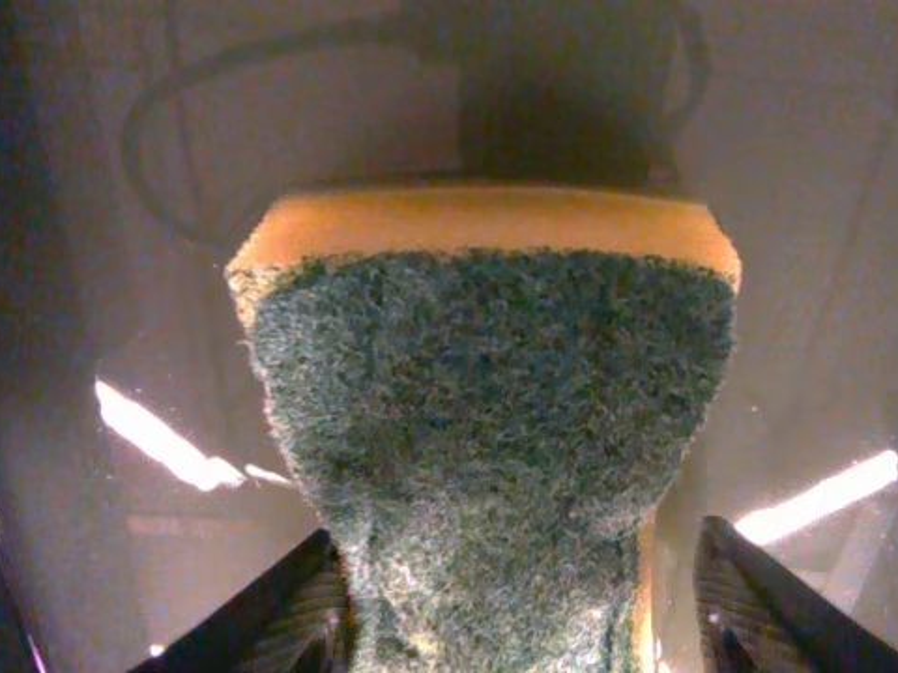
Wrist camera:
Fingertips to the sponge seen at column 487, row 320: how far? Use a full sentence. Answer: The sponge seen at column 487, row 320 is located 0.048 m from the end effector's fingertips.
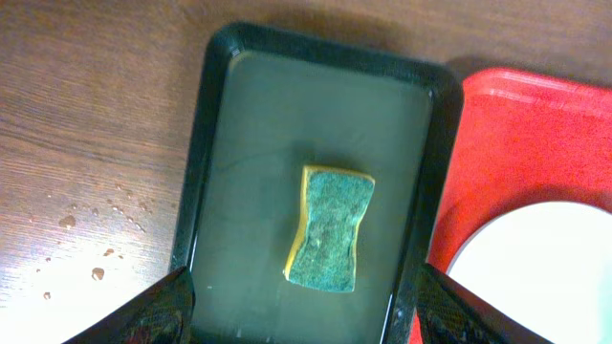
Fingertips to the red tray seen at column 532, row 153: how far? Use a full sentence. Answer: The red tray seen at column 532, row 153 is located 0.268 m from the end effector's fingertips.
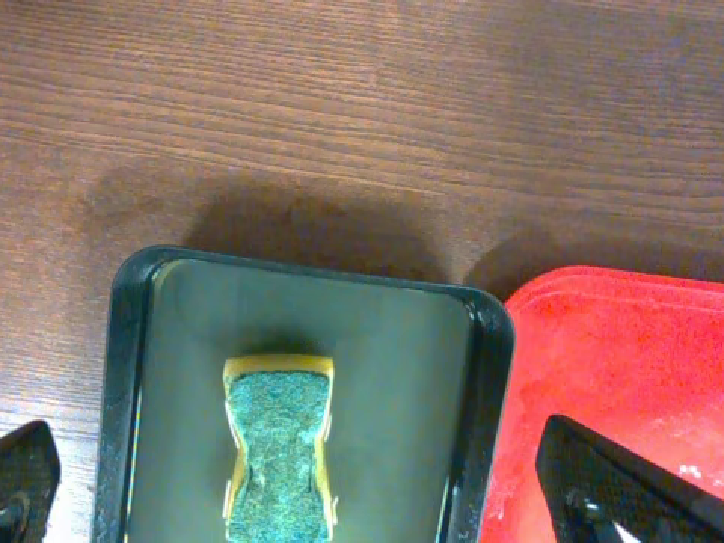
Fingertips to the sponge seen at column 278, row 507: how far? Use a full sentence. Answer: The sponge seen at column 278, row 507 is located 0.172 m from the end effector's fingertips.
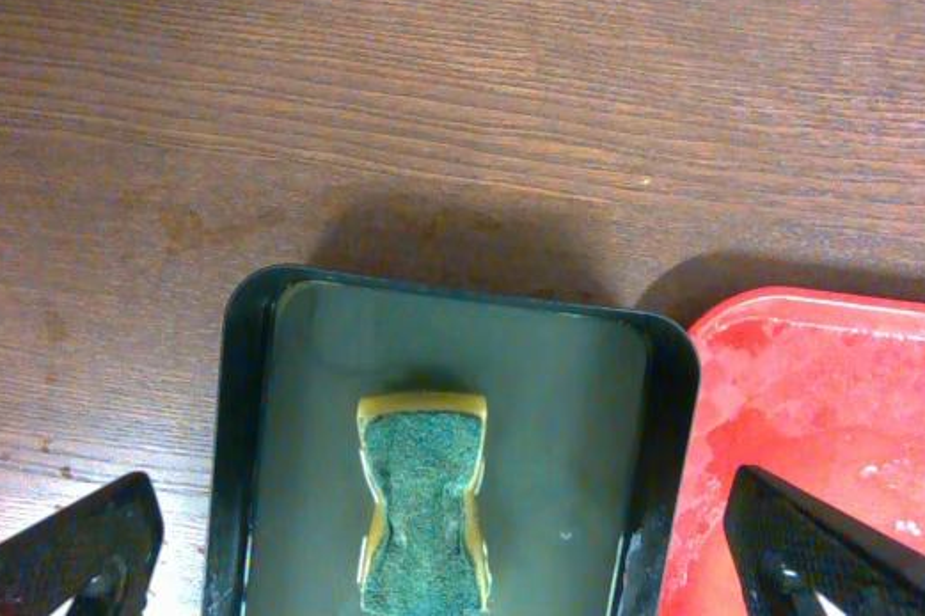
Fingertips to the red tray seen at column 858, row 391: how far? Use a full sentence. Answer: The red tray seen at column 858, row 391 is located 0.254 m from the end effector's fingertips.
